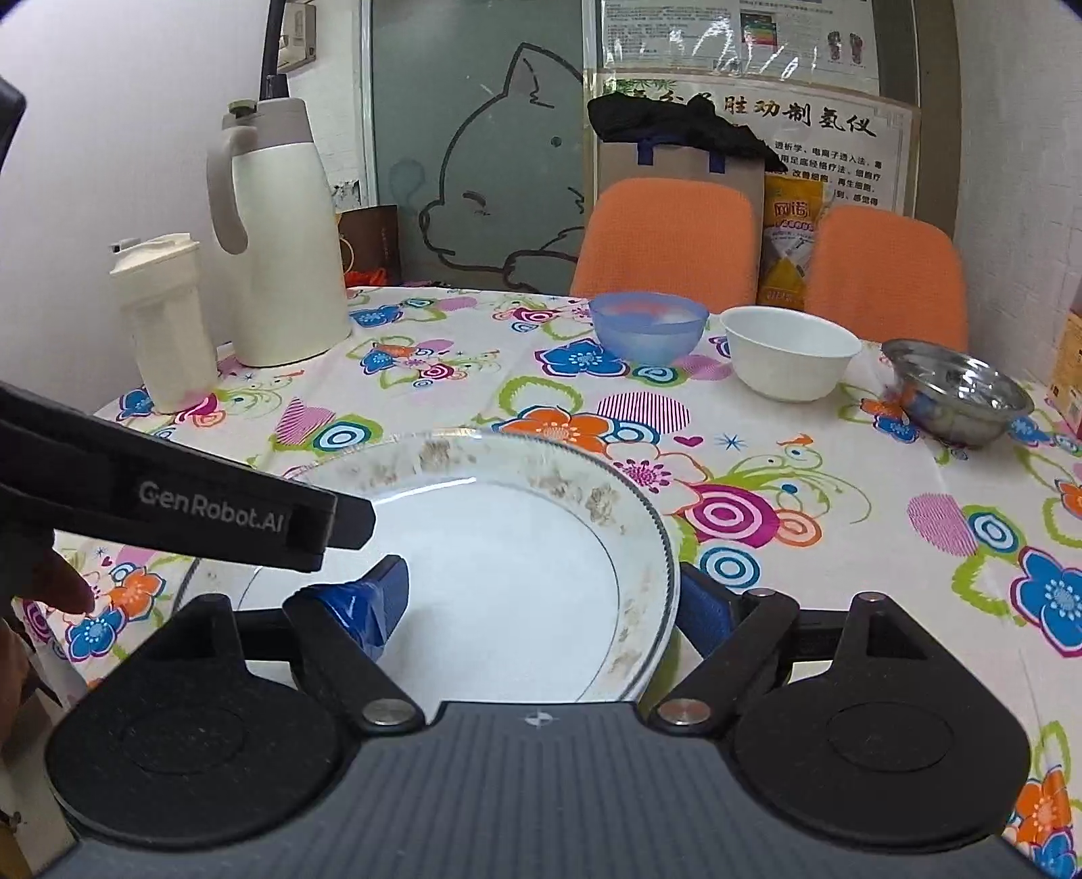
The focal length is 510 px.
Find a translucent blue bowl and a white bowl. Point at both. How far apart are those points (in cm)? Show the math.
Translucent blue bowl: at (644, 328), depth ≈ 36.3 cm
White bowl: at (786, 355), depth ≈ 30.4 cm
Difference across the image ≈ 9.0 cm
Depth difference = 36.3 - 30.4 = 5.9 cm
Total distance = √(difference across the image² + depth difference²) = √(9.0² + 5.9²) = 10.8 cm
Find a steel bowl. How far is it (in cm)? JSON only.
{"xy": [937, 370], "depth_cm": 32.7}
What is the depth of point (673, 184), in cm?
86.9
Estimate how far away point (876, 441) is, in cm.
29.2
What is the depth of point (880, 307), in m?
0.778
